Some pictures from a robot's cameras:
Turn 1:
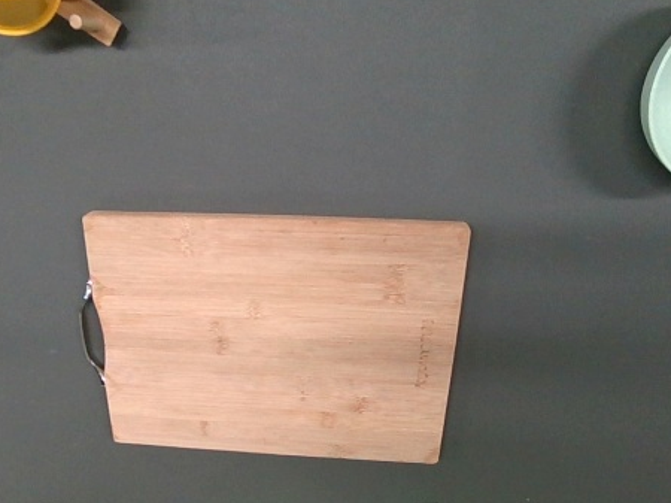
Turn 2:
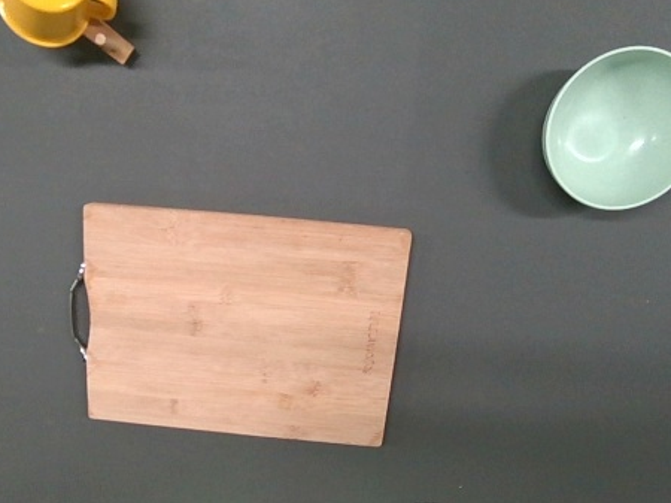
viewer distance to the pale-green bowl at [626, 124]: 0.533 meters
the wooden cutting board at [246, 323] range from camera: 0.604 meters
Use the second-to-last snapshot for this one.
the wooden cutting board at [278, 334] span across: 0.325 meters
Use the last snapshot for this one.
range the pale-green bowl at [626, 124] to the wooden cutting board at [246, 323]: 0.409 meters
